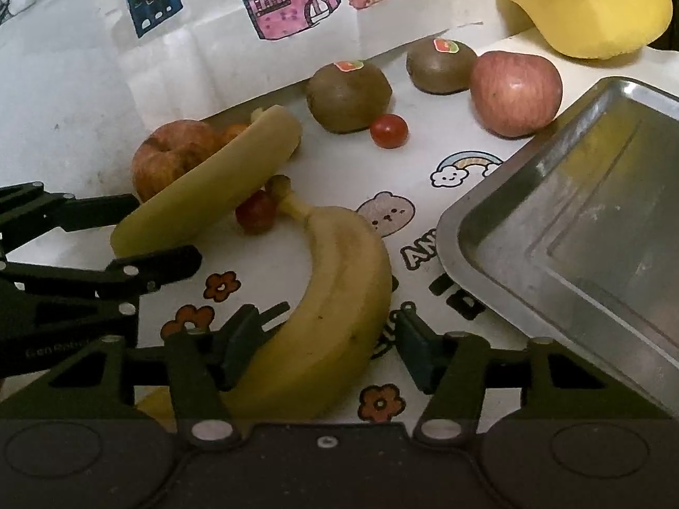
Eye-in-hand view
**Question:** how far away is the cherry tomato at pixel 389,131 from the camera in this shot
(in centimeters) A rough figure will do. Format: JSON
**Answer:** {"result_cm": 26}

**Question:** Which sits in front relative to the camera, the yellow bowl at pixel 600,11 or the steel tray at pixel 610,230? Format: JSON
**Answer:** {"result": "steel tray"}

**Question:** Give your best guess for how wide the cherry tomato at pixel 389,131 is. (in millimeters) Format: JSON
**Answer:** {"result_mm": 25}

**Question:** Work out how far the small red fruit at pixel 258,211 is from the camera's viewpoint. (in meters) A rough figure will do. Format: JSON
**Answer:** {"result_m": 0.22}

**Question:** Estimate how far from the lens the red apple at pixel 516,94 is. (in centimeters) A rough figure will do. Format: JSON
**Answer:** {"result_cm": 22}

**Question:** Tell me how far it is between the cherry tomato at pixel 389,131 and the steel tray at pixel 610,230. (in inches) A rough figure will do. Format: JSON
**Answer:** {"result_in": 6}

